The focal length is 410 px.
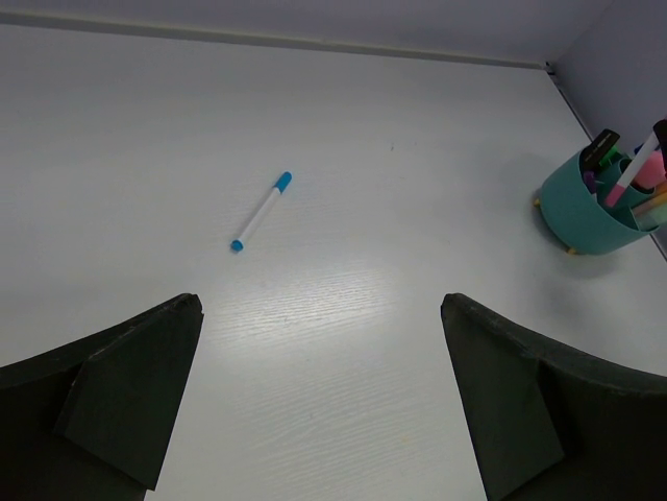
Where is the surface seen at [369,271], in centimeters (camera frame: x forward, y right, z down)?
(47.6, 3.9, 1.8)

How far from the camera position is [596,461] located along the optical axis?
0.211ft

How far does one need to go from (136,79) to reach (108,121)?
0.074 meters

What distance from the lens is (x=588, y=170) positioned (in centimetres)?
57.9

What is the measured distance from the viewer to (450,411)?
432mm

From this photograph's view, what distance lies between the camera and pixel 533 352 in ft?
0.288

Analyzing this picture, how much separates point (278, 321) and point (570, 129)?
687mm

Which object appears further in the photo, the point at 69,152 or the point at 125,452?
the point at 69,152

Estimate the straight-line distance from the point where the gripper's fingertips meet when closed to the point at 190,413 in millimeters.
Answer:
262

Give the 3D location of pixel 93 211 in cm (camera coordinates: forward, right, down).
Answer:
(39.8, -23.9, -4.4)

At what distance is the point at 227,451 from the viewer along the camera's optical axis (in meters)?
0.347

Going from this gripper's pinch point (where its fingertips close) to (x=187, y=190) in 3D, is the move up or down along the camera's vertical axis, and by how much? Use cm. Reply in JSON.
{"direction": "up", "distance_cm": 8.8}

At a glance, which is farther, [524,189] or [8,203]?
[524,189]

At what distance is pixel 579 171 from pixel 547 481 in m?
0.576

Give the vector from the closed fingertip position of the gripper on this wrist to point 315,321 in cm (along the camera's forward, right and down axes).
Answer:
(27.6, -1.6, 5.2)

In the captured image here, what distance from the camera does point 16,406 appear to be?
6.6 cm

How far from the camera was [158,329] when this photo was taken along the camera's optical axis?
117 millimetres

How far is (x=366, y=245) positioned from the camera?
49.0 centimetres

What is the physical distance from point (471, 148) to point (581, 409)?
63.0 cm

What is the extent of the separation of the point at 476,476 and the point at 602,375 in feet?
1.329

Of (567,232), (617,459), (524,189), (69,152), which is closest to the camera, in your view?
(617,459)

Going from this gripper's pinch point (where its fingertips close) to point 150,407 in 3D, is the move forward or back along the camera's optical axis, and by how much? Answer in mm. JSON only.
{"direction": "back", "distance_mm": 38}

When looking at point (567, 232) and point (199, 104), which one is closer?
point (199, 104)

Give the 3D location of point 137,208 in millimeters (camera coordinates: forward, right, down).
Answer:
(415, -203, -49)

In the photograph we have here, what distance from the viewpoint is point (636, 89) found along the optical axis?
76.0 centimetres

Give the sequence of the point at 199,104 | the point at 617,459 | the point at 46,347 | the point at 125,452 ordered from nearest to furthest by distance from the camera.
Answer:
the point at 617,459, the point at 125,452, the point at 46,347, the point at 199,104

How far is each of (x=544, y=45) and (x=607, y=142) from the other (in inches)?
14.85
